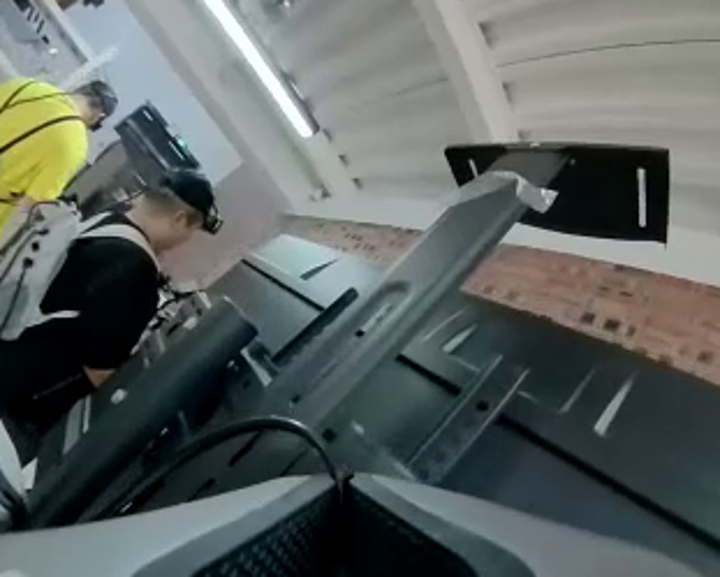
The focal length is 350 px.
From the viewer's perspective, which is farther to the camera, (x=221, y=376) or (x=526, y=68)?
(x=526, y=68)

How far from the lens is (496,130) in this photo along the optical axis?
132.9cm

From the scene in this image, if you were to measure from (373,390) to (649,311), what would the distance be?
95.9 centimetres

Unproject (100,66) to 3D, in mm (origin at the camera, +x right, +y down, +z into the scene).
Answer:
(-1509, -1333, 1584)

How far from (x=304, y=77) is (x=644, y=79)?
6.324ft

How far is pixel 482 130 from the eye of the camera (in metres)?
1.329

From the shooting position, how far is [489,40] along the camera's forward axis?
1154 mm

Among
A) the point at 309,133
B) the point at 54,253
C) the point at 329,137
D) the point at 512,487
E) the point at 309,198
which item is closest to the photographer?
the point at 512,487

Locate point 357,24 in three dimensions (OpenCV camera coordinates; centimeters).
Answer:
(-0.7, -130.9, 151.4)

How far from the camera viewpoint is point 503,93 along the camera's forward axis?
1.288 meters

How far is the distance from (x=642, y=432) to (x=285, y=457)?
0.790 feet

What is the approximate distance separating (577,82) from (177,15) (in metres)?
2.685

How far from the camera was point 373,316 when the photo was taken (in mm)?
250

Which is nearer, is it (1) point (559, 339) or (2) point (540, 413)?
(2) point (540, 413)

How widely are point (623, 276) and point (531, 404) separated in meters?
1.025

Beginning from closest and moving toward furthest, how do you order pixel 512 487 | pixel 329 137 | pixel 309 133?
pixel 512 487 → pixel 309 133 → pixel 329 137

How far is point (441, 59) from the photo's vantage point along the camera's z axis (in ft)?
3.949

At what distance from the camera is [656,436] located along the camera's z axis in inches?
7.28

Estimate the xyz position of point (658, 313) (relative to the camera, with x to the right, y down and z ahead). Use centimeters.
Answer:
(84.6, 6.1, 81.5)

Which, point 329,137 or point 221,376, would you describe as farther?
point 329,137

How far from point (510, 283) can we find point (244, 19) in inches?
68.43

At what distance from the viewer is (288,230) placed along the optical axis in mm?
2862

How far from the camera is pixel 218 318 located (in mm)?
280
